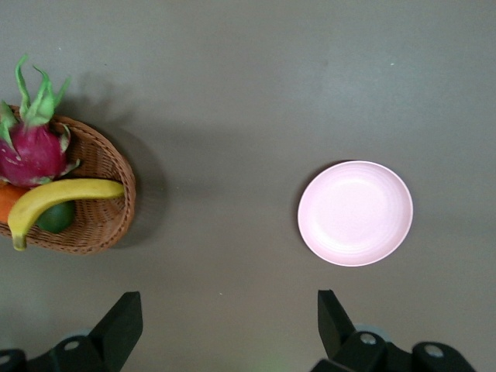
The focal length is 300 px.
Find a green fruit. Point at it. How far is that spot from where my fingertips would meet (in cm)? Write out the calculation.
Where the fingertips would meet: at (230, 296), depth ≈ 16.4 cm
Green fruit: at (57, 217), depth ≈ 52.2 cm
Forward = object depth - fingertip depth = 52.2 - 16.4 = 35.8 cm
Right of the fingertips ≈ -32.6 cm
Down from the fingertips ≈ -0.7 cm
Straight-line distance = √(forward² + right² + down²) = √(35.8² + (-32.6)² + (-0.7)²) = 48.4 cm
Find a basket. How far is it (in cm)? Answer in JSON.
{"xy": [102, 220], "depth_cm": 57.7}
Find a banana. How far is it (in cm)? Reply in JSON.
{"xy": [43, 197], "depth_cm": 48.4}
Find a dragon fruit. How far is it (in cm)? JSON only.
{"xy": [33, 159], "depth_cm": 45.1}
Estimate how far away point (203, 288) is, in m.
0.616
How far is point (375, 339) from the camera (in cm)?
10.2
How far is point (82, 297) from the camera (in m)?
0.648
